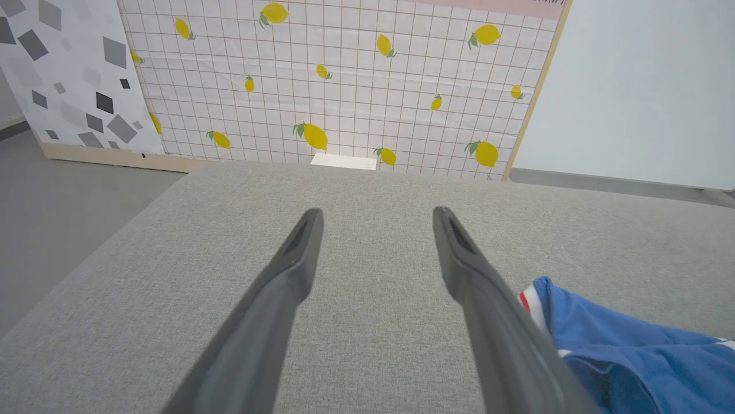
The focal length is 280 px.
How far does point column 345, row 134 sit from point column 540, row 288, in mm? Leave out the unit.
725
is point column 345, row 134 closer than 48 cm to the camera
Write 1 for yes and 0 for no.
0
